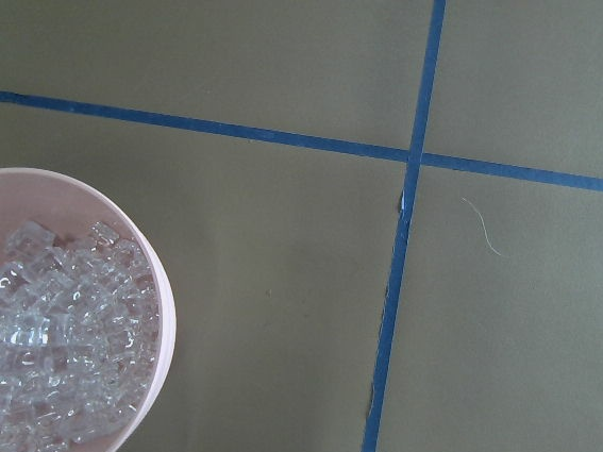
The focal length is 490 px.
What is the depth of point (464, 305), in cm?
37.9
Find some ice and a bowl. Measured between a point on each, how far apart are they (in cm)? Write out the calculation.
Ice: at (79, 305), depth ≈ 34.2 cm
Bowl: at (60, 202), depth ≈ 33.6 cm
Difference across the image ≈ 7.2 cm
Depth difference = 34.2 - 33.6 = 0.6 cm
Distance = √(difference across the image² + depth difference²) = √(7.2² + 0.6²) = 7.2 cm
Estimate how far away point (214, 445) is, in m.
0.370
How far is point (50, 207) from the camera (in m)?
0.343
